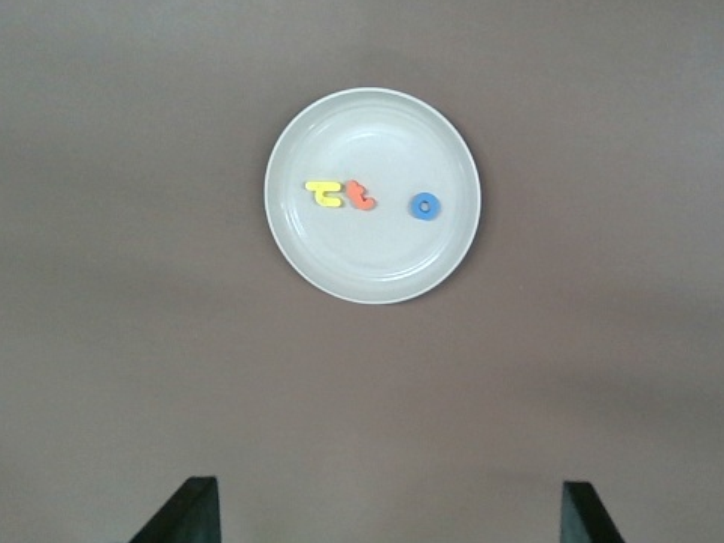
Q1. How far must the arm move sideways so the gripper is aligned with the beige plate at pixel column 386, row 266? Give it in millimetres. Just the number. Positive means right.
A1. -32

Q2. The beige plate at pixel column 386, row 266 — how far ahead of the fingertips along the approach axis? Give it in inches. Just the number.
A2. 16.2

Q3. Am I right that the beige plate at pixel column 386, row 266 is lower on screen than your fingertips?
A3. no

